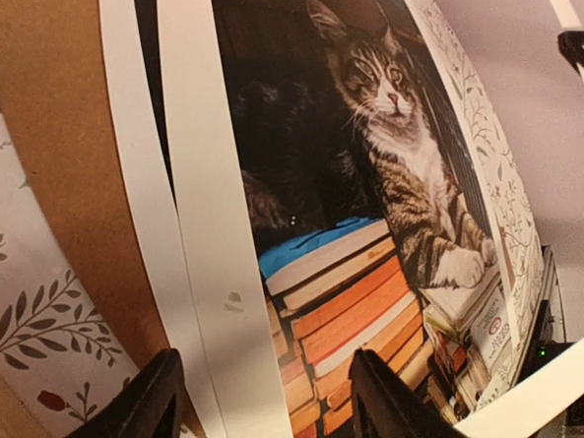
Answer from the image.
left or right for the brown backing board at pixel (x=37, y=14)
left
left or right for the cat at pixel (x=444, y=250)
right
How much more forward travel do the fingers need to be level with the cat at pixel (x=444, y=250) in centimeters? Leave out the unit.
10.6
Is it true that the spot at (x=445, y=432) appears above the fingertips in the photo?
no
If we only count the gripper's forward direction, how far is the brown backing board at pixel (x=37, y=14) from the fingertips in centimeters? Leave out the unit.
6.1
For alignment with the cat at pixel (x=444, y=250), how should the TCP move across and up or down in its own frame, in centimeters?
right by 12.0 and down by 3.2
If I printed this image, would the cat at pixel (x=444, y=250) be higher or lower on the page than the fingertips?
higher
